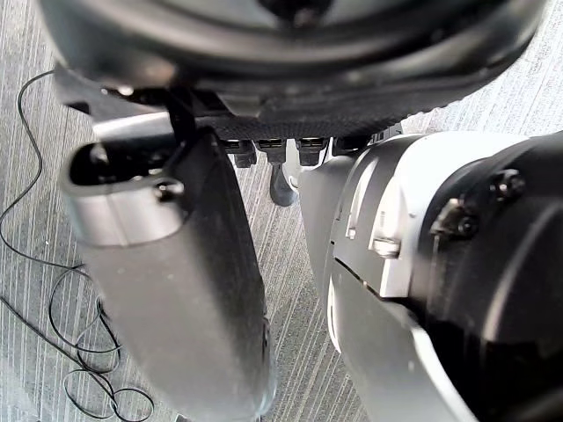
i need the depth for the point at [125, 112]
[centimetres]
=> 5.1
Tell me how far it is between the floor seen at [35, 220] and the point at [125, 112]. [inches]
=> 32.4
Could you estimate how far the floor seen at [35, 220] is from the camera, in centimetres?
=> 63.7
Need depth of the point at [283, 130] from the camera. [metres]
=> 0.086
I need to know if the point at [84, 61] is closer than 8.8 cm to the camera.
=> Yes
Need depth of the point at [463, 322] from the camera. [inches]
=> 2.5
